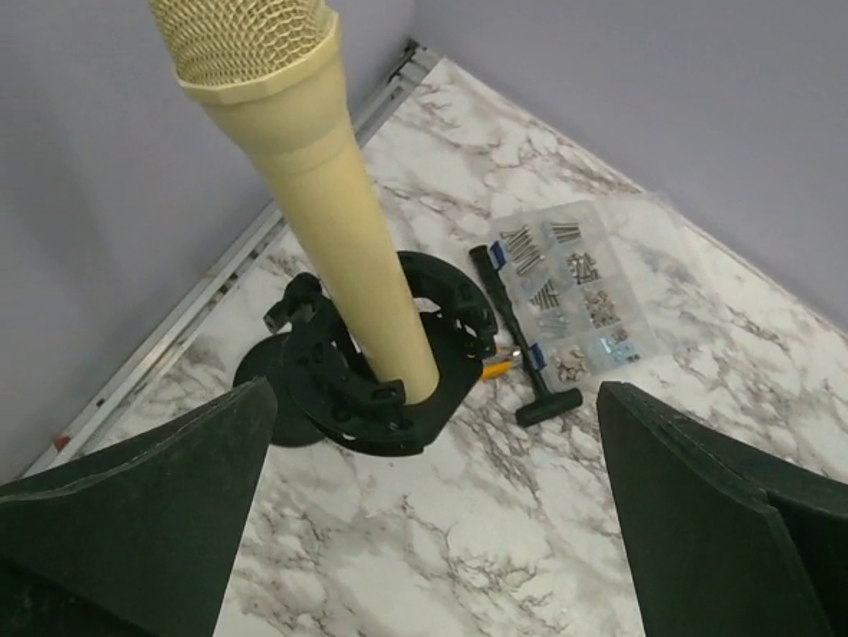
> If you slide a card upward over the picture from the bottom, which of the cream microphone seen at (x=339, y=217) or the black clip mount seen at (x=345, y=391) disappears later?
the cream microphone
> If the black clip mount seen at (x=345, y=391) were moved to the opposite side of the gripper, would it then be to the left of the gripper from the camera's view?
no
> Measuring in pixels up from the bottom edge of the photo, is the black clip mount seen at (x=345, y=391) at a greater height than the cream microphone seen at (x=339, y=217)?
no
